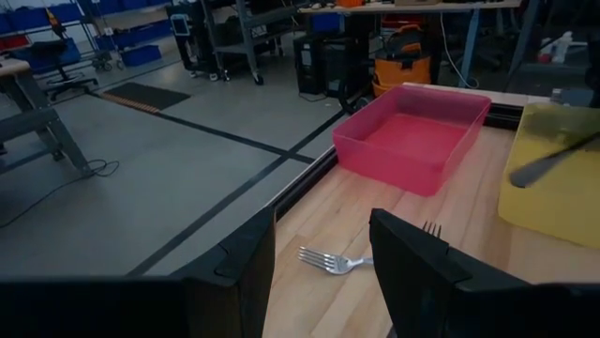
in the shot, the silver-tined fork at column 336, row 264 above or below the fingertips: Below
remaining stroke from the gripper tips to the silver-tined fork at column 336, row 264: 209 mm
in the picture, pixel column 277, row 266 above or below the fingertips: Below
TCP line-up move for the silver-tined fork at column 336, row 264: Right: 30 mm and down: 174 mm
